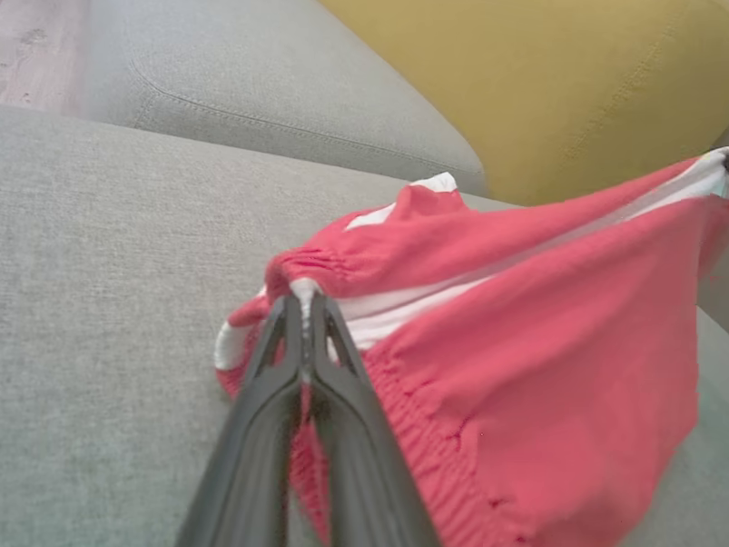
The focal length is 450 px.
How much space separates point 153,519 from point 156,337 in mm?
63

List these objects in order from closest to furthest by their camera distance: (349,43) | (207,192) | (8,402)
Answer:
1. (8,402)
2. (207,192)
3. (349,43)

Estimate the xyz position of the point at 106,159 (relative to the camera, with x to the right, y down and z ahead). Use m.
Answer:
(-0.144, -0.064, 0.231)

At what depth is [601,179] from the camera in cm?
73.3

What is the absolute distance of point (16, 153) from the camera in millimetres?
201

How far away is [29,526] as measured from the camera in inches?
3.93

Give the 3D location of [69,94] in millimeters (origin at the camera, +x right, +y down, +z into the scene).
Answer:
(-679, -416, 937)

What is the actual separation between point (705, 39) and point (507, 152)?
0.281 meters

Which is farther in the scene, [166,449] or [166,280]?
[166,280]

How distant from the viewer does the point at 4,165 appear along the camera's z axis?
18.9 centimetres

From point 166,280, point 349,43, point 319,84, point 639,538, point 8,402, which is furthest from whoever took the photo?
point 349,43

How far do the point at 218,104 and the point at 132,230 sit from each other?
1.063ft

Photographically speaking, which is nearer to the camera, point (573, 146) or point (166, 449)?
point (166, 449)

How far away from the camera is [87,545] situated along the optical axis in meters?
0.103

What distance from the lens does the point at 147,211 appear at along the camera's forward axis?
20.8cm

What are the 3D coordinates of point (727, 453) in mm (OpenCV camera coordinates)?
(228, 114, 302)

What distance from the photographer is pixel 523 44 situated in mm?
761

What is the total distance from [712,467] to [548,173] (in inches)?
20.91

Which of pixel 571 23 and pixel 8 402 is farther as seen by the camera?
pixel 571 23

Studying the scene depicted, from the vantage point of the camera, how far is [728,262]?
789 mm

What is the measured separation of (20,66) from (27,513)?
1.249 m

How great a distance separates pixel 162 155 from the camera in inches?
10.36

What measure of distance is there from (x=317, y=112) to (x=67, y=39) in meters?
1.092
